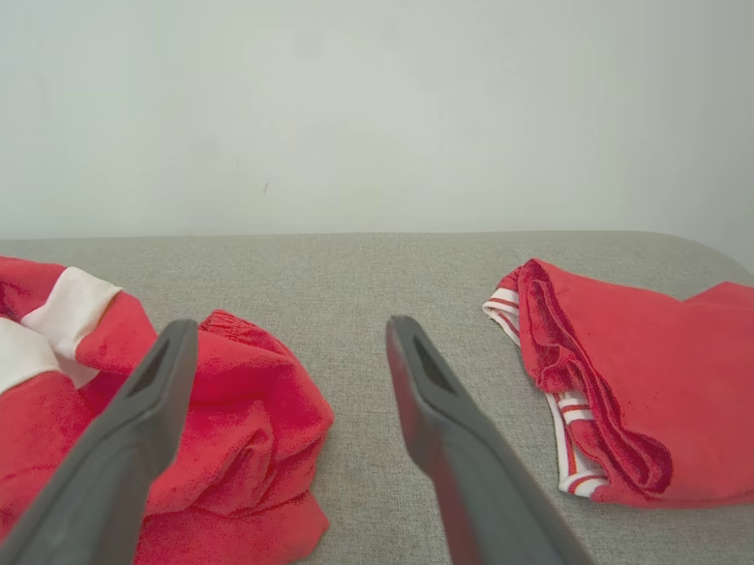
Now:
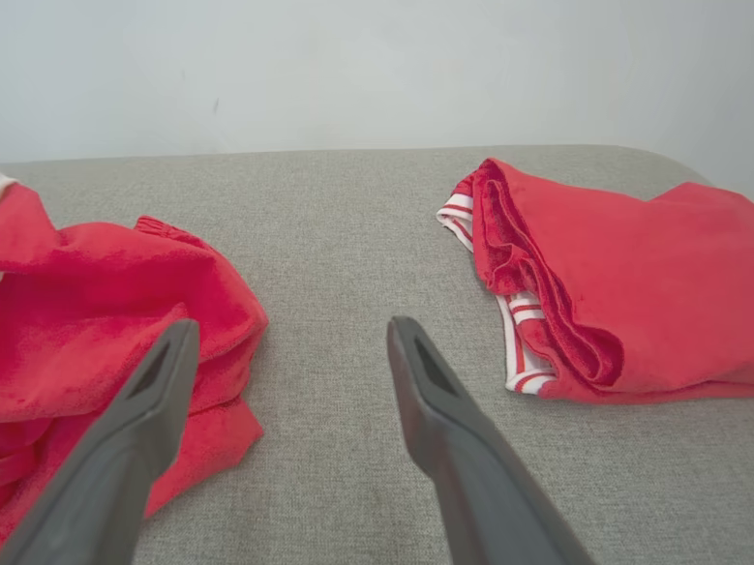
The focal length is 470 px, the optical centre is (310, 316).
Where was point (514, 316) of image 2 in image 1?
[564, 416]
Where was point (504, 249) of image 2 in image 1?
[552, 348]
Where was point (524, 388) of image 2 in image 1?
[577, 491]
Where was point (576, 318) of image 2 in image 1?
[625, 423]
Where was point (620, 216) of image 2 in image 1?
[663, 318]
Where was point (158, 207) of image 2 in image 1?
[220, 291]
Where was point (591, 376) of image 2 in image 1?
[642, 483]
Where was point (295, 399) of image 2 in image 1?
[357, 490]
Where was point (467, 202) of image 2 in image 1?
[513, 297]
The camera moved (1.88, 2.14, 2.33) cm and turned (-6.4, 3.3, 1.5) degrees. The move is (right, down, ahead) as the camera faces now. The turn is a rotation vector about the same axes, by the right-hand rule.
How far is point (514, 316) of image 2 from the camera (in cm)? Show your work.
Same point in image 1: (564, 416)
Lens distortion: small
With the camera's turn undone = (564, 416) rotated by (6.4, -3.3, -1.5) degrees = (528, 354)
Disparity in y = 354 - 316 = 38 px
Pixels from centre = 354 - 316 = 38 px
Depth = (focal length × move down - pixels from centre × move ahead) / disparity = (470 × 2.14 - 38 × 2.33) / 38 = (1005.8 - 88.54) / 38 = 917.26 / 38 = 24.1 cm
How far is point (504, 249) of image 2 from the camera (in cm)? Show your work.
Same point in image 1: (552, 348)
Lens distortion: small
With the camera's turn undone = (552, 348) rotated by (6.4, -3.3, -1.5) degrees = (519, 289)
Disparity in y = 289 - 249 = 40 px
Pixels from centre = 289 - 316 = -27 px
Depth = (focal length × move down - pixels from centre × move ahead) / disparity = (470 × 2.14 - (-27) × 2.33) / 40 = (1005.8 - (-62.91)) / 40 = 1068.71 / 40 = 26.7 cm
